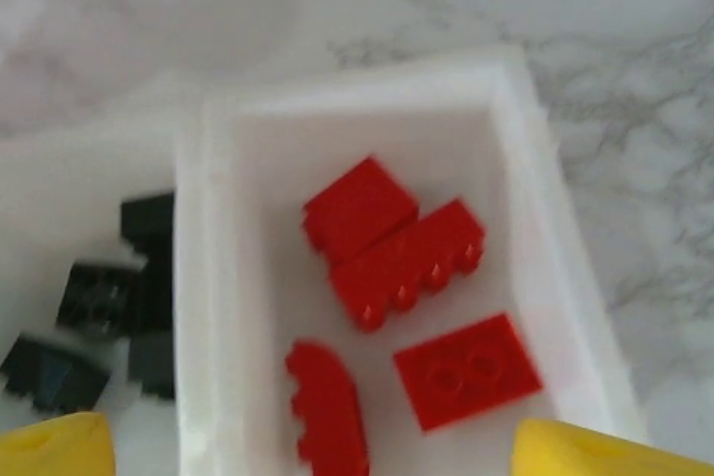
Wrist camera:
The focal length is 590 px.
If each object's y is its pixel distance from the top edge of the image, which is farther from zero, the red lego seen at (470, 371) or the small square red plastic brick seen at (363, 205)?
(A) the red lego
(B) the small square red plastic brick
(A)
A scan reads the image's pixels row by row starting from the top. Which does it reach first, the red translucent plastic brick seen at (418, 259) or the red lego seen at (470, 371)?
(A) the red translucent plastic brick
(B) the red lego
(A)
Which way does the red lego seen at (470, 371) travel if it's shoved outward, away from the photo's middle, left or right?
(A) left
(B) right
(B)
